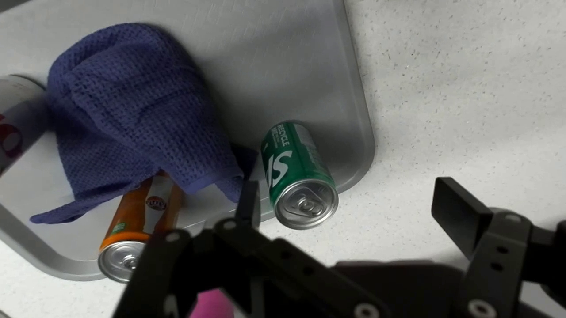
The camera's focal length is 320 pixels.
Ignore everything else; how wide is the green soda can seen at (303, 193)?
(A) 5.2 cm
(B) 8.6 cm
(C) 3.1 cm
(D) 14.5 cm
(A) 5.2 cm

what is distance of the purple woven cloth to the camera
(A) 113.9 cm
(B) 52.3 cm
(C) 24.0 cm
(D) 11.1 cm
(C) 24.0 cm

